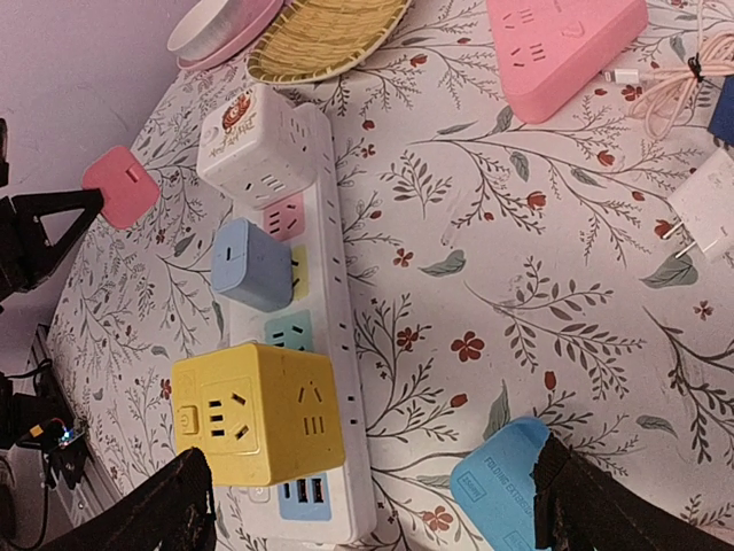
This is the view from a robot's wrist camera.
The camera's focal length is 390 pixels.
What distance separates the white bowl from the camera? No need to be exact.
373mm
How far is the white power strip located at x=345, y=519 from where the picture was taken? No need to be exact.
170mm
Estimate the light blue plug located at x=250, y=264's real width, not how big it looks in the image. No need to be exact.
50mm
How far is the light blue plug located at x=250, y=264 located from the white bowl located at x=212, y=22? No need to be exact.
364mm
